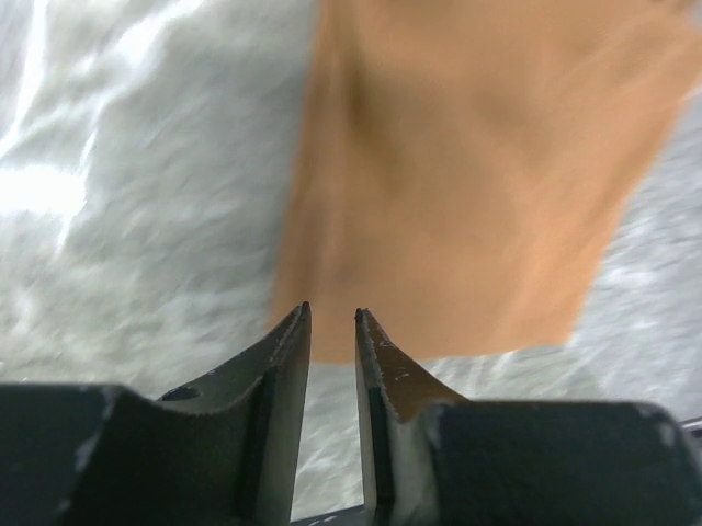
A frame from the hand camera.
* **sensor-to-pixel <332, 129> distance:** 7 inches.
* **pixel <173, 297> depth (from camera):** 7 inches.
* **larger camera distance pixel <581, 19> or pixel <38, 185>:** Pixel <581, 19>.
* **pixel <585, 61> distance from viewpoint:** 8 inches.
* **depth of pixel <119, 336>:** 7 inches.
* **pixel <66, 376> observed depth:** 7 inches.
